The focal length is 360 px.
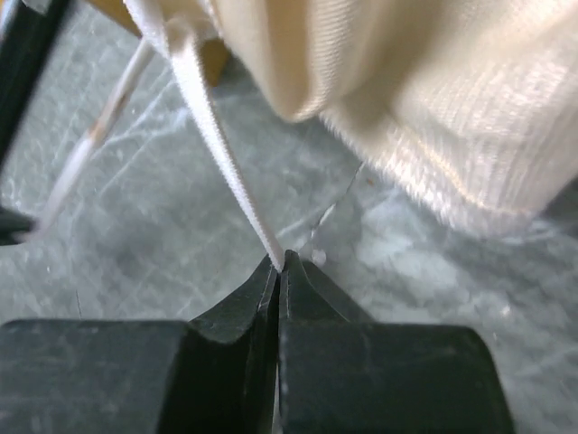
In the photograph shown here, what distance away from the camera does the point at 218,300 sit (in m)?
0.17

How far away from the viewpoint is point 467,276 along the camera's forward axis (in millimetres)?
120

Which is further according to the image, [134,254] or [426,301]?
[134,254]

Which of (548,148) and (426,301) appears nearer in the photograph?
(548,148)

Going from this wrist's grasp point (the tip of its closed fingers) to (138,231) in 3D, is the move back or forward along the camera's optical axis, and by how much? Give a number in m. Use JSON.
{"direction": "forward", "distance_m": 0.057}

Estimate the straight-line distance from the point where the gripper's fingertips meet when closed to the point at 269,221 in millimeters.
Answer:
22

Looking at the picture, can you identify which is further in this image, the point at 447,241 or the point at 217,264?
the point at 217,264

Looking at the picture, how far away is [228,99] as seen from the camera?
0.621ft

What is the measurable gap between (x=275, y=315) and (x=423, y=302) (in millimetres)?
65

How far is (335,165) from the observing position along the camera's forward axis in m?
0.15

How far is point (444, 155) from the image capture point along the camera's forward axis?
0.204 ft

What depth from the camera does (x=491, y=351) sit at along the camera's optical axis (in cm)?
11.3

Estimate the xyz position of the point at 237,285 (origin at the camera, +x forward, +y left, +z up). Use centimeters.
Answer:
(16.6, 2.8, -3.3)

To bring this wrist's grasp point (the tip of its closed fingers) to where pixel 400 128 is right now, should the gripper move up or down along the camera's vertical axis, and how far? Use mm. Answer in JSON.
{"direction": "up", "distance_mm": 36}

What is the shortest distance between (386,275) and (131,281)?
146 mm

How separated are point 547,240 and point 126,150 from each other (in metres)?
0.23

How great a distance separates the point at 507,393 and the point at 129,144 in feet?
0.76

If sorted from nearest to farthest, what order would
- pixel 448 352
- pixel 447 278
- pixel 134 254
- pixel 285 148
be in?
pixel 448 352 → pixel 447 278 → pixel 285 148 → pixel 134 254

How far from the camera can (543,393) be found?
4.13 inches

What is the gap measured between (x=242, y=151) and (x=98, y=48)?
177 mm

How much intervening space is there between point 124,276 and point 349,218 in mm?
140

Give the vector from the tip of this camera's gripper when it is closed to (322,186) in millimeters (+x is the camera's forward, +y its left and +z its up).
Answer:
(4, -17, 31)

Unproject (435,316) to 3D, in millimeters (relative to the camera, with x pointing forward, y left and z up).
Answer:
(123, -49, -35)

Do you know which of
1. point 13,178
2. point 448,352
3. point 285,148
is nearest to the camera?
point 448,352

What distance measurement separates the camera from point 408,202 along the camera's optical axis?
0.439 ft

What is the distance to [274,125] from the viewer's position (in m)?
0.17

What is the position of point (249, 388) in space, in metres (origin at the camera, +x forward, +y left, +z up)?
(0.057, 0.007, -0.028)
